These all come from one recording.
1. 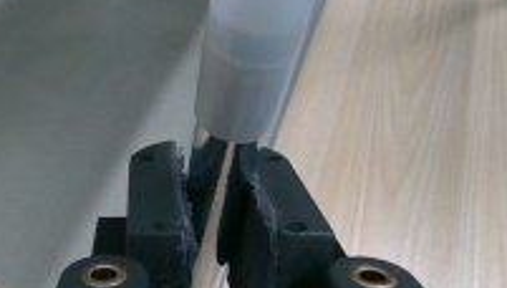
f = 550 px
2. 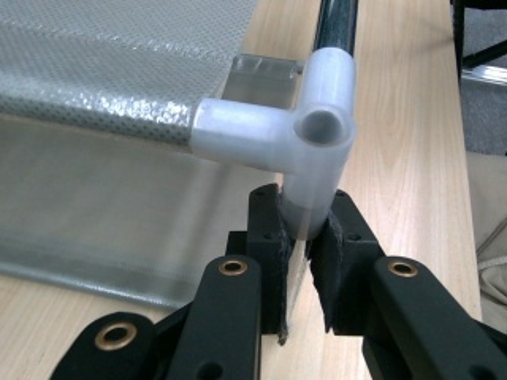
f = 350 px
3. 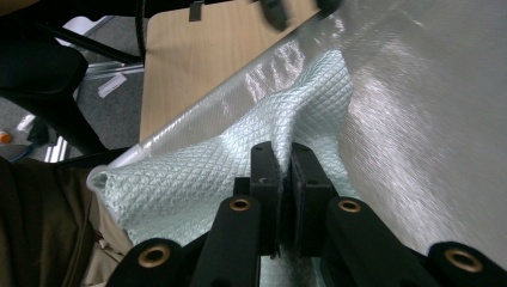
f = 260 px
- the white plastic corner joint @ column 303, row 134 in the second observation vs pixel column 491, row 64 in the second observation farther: pixel column 491, row 64 in the second observation
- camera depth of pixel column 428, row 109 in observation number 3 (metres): 0.339
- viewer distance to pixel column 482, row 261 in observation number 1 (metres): 0.282
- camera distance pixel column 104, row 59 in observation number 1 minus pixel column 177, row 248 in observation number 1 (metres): 0.244
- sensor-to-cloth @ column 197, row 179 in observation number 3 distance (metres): 0.116
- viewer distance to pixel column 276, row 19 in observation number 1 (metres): 0.074
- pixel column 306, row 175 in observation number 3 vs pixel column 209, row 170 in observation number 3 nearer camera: pixel column 306, row 175 in observation number 3
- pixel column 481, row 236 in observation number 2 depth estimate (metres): 0.368
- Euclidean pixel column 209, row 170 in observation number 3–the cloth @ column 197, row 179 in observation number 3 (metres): 0.008
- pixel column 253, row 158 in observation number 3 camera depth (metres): 0.095
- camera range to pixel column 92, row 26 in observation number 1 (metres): 0.338
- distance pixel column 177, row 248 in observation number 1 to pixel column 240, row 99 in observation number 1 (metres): 0.024
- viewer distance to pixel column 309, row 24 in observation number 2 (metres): 0.403
